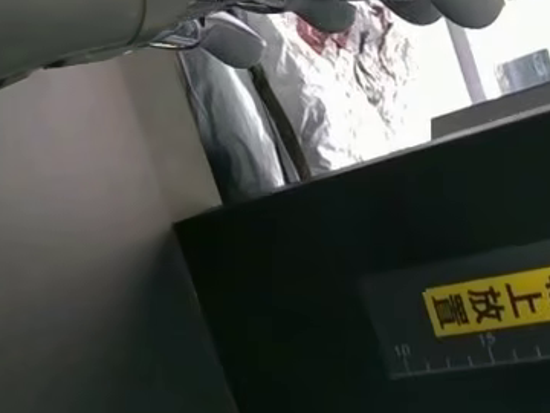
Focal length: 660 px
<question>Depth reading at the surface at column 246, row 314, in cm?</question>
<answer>29.4 cm</answer>
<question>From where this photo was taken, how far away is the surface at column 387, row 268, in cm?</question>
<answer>25.3 cm</answer>
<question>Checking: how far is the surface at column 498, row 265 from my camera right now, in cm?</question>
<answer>22.9 cm</answer>
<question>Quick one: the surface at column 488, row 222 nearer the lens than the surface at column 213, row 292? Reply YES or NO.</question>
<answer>YES</answer>
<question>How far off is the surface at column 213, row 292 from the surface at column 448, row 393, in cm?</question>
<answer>11.1 cm</answer>
